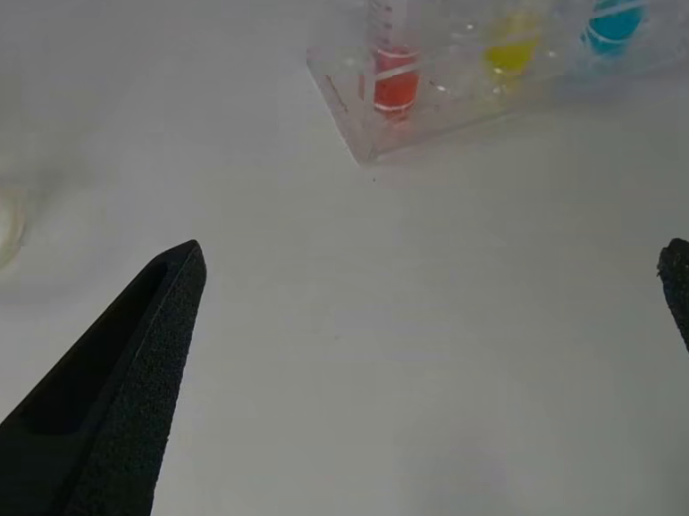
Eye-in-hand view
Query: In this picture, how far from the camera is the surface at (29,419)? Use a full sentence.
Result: Seen from the camera, the surface at (29,419) lies at a depth of 7.7 centimetres.
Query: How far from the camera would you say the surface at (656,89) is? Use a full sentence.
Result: From the viewpoint of this photo, the surface at (656,89) is 37.2 centimetres away.
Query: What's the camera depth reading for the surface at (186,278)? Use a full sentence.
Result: The camera sees the surface at (186,278) at a depth of 10.9 centimetres.
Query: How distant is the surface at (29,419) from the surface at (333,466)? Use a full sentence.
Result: Going straight from the surface at (333,466) to the surface at (29,419) covers 20.5 centimetres.
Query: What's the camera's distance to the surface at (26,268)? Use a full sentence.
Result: Along the camera's viewing axis, the surface at (26,268) is 30.6 centimetres out.
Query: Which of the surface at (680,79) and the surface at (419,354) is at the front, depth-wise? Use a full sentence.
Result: Out of the surface at (680,79) and the surface at (419,354), closest to the camera is the surface at (419,354).
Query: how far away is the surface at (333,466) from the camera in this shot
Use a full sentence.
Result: The distance from the camera to the surface at (333,466) is 26.4 centimetres.
